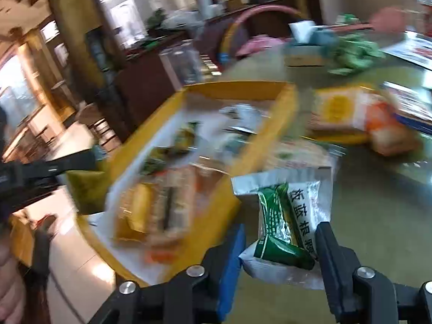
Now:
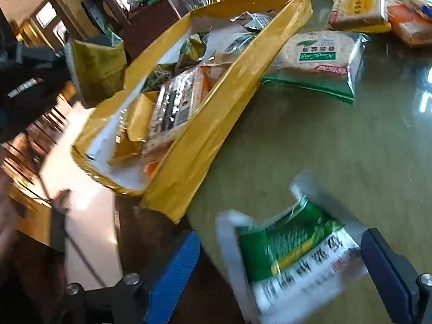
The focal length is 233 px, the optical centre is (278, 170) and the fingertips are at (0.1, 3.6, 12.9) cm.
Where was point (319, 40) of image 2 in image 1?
[299, 153]
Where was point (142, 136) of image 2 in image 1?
[143, 229]
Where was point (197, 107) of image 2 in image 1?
[191, 216]
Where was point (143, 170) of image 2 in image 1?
[145, 255]
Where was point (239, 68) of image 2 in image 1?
[226, 186]
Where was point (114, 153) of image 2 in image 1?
[117, 232]
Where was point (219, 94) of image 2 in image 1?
[211, 212]
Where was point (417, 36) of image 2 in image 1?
[389, 144]
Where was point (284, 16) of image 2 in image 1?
[269, 122]
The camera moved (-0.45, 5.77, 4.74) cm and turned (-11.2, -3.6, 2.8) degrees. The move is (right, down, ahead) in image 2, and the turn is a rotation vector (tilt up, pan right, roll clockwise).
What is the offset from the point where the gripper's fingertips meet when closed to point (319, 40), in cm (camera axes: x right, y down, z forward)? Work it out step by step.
In image 1: (299, 153)
Lens distortion: too large to triangulate
Depth by eye ~ 19.9 cm
Right of the camera ~ 4.0 cm
Down from the camera ~ -12.7 cm
From the fingertips = (right, down, depth) - fingertips = (4.0, -12.7, 19.9) - (0.1, 3.6, 12.9) = (3.9, -16.3, 7.0) cm
Is that point where the fingertips would close? no
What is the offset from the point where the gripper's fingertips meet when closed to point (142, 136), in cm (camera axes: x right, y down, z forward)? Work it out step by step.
In image 1: (143, 229)
Lens distortion: too large to triangulate
Depth by eye ~ 19.6 cm
Right of the camera ~ -13.2 cm
Down from the camera ~ -3.2 cm
From the fingertips = (right, down, depth) - fingertips = (-13.2, -3.2, 19.6) - (0.1, 3.6, 12.9) = (-13.3, -6.8, 6.7) cm
Is that point where the fingertips would close? no
